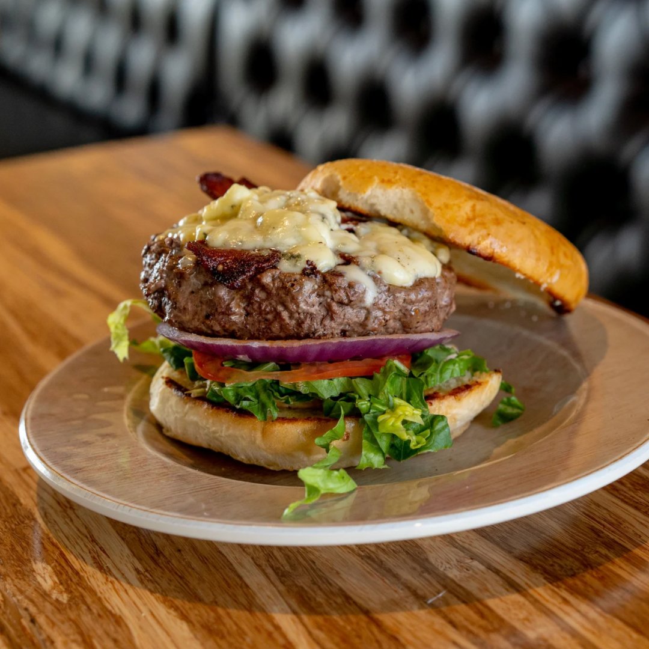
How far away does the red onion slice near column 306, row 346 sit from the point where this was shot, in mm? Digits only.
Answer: 418
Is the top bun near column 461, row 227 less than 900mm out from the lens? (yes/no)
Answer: yes
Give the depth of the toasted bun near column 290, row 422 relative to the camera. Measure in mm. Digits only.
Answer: 417
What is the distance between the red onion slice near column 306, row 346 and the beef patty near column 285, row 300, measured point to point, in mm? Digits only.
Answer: 16
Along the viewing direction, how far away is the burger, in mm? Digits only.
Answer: 421
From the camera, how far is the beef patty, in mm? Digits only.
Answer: 418
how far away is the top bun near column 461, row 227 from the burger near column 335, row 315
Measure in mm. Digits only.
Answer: 53
